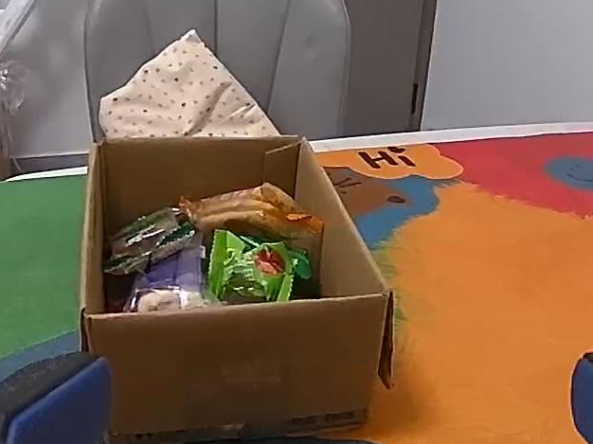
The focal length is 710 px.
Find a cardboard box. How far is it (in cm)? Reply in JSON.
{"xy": [228, 364], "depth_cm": 34.4}
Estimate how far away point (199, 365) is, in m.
0.340
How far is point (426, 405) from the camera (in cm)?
42.2
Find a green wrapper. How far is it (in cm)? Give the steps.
Pixel: (252, 269)
Opposite edges: (207, 265), (313, 274)
Apparent size = √((313 − 207)² + (274 − 265)²) = 106 px
Actual size ≈ 6.7 cm
Depth = focal length × actual size ÷ apparent size = 710 × 6.7 ÷ 106 = 44.9 cm
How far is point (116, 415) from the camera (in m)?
0.340
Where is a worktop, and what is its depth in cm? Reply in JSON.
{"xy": [541, 278], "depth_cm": 56.1}
